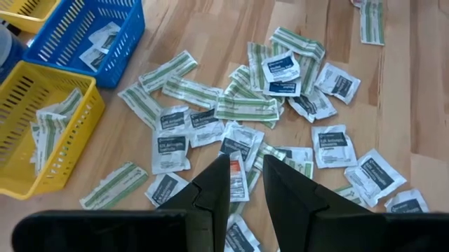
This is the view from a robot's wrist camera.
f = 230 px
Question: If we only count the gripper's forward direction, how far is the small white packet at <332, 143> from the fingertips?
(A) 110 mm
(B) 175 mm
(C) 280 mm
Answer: B

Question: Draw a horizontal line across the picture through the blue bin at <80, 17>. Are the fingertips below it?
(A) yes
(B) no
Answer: A

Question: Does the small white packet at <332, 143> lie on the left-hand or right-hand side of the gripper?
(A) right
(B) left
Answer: A

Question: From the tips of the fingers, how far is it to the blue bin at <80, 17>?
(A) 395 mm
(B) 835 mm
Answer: A

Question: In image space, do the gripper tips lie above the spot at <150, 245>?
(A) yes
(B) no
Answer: A

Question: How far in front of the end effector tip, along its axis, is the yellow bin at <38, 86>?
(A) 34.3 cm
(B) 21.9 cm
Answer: B

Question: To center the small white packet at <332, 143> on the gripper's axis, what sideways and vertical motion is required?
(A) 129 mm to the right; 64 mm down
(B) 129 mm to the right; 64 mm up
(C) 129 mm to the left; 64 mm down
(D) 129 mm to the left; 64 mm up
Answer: A

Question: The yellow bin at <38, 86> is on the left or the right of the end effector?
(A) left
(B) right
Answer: A

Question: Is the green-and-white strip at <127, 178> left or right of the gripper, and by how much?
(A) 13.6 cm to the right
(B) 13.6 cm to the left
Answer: B

